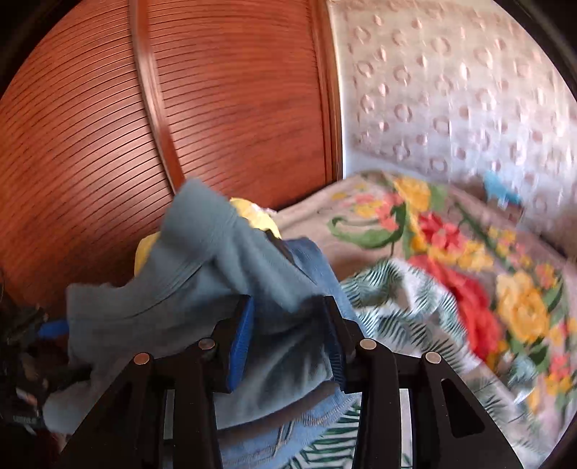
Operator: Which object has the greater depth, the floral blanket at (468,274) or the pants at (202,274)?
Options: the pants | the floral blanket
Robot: the floral blanket
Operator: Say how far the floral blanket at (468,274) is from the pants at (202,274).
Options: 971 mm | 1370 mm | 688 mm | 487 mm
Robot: 688 mm
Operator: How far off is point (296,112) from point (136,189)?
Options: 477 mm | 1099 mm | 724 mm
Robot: 724 mm
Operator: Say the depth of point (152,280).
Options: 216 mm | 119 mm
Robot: 119 mm
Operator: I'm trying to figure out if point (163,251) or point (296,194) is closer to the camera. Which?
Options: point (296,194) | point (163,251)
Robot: point (163,251)
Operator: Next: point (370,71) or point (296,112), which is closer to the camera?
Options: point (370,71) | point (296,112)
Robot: point (296,112)
